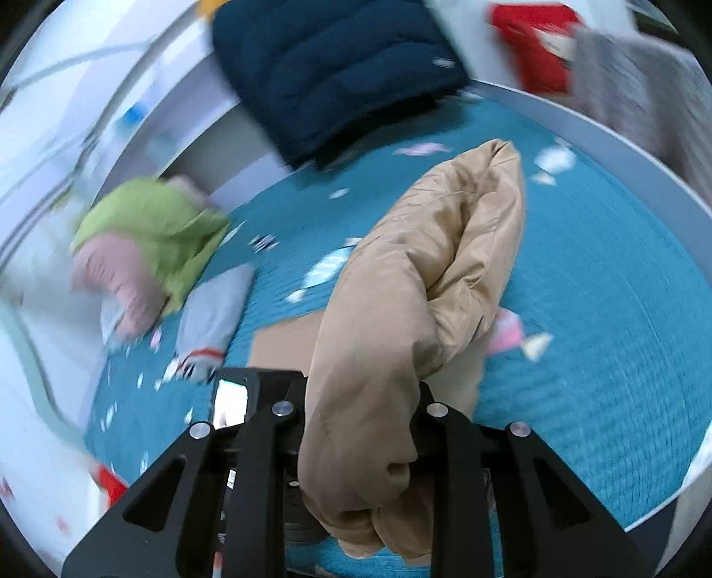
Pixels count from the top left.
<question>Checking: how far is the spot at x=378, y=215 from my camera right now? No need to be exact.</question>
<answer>53 cm</answer>
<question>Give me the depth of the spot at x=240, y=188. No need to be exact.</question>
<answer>110 cm</answer>
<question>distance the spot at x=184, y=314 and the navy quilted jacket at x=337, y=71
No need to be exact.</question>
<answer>74 cm</answer>
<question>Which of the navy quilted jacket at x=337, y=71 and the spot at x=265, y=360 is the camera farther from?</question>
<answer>the navy quilted jacket at x=337, y=71</answer>
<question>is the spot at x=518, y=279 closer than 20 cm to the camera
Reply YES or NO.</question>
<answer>NO</answer>
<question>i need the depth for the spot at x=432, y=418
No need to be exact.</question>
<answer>7 cm</answer>
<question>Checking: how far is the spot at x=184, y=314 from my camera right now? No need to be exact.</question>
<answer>62 cm</answer>
